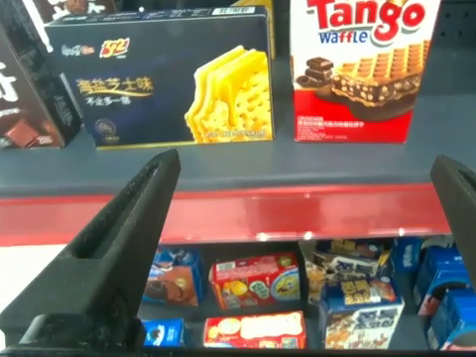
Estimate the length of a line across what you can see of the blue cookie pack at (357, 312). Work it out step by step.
Physical size ≈ 11.2 cm
Edge pixels: (320, 312), (401, 312)
Size in pixels = 401 − 320 = 81 px
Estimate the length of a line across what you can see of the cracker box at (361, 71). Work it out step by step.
Physical size ≈ 9.8 cm
Edge pixels: (292, 71), (422, 71)
Size in pixels = 422 − 292 = 130 px
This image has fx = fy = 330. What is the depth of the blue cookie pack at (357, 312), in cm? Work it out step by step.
Distance = focal length × physical size / size in pixels = 330 × 11.2 / 81 = 45.6 cm
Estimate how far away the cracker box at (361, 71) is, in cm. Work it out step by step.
Distance = focal length × physical size / size in pixels = 330 × 9.8 / 130 = 24.9 cm
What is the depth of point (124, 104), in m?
0.27
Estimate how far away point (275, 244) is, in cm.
60.7
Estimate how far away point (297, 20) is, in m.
0.23
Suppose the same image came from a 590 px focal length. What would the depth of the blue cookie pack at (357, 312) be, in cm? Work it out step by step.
Distance = focal length × physical size / size in pixels = 590 × 11.2 / 81 = 81.6 cm
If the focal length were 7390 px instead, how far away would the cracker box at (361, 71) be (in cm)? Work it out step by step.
Distance = focal length × physical size / size in pixels = 7390 × 9.8 / 130 = 557.1 cm
